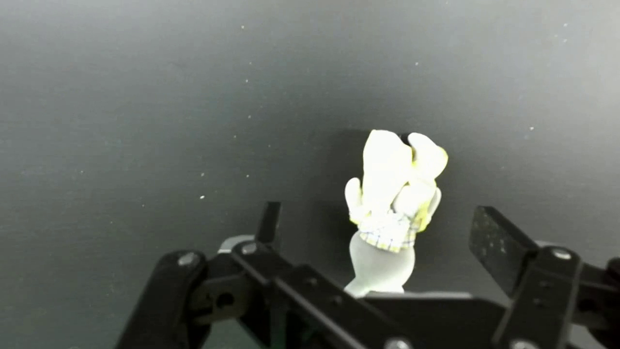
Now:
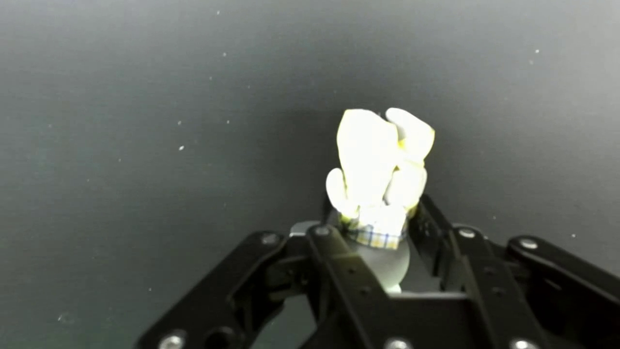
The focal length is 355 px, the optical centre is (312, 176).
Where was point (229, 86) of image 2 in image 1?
[252, 143]
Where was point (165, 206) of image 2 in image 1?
[183, 247]
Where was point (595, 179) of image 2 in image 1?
[583, 242]
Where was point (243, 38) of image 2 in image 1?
[268, 103]
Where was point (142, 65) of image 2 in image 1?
[174, 121]
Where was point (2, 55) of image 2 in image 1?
[46, 106]
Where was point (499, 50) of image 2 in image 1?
[498, 124]
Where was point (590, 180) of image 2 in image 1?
[579, 242]
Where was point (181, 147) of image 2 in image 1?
[202, 195]
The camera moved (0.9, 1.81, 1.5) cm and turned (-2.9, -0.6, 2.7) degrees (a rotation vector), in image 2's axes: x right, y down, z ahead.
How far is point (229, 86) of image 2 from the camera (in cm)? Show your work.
Same point in image 1: (252, 143)
Lens distortion: small
Without the rotation = (252, 143) rotated by (2.9, 0.6, -2.7) degrees = (254, 128)
Shift in y = 128 - 86 = 42 px
Pixels from centre = 128 - 176 = -48 px
Depth = (focal length * move down - pixels from centre * move ahead) / shift = (355 * 1.81 - (-48) * 1.5) / 42 = (642.55 - (-72)) / 42 = 714.55 / 42 = 17.0 cm
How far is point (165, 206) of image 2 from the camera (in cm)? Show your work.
Same point in image 1: (183, 247)
Lens distortion: small
Without the rotation = (183, 247) rotated by (2.9, 0.6, -2.7) degrees = (191, 234)
Shift in y = 234 - 206 = 28 px
Pixels from centre = 234 - 176 = 58 px
Depth = (focal length * move down - pixels from centre * move ahead) / shift = (355 * 1.81 - 58 * 1.5) / 28 = (642.55 - 87) / 28 = 555.55 / 28 = 19.8 cm
